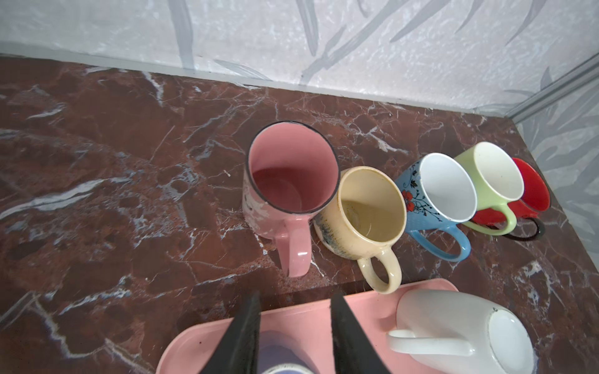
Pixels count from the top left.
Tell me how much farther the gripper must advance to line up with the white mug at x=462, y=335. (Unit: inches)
2.2 in.

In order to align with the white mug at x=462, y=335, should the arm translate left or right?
Right.

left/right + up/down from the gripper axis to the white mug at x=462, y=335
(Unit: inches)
Right by 6.2 in; down by 4.8 in.

